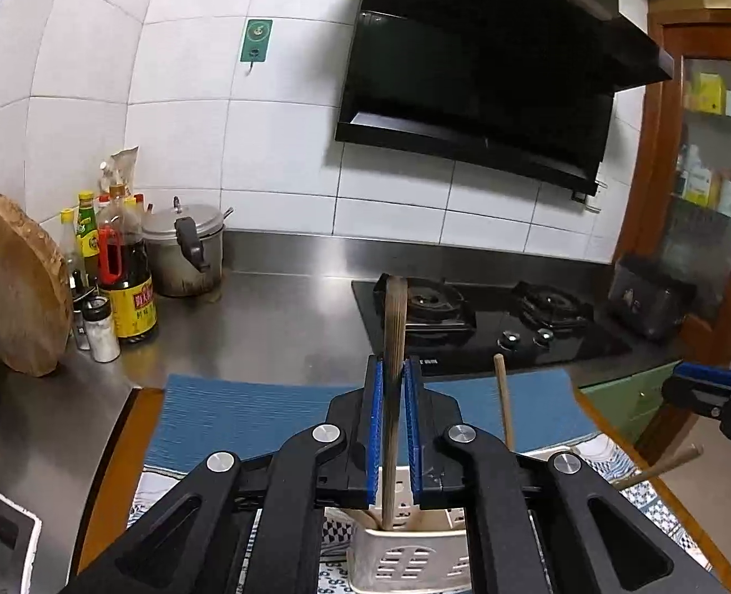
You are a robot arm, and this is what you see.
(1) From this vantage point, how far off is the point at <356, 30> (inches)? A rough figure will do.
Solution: 26 inches
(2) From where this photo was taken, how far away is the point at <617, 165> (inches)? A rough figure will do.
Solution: 40 inches
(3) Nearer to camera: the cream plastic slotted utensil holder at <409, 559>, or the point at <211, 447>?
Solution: The cream plastic slotted utensil holder at <409, 559>
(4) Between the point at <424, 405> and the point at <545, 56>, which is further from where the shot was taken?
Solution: The point at <545, 56>
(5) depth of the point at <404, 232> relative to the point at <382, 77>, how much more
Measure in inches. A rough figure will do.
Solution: 11 inches
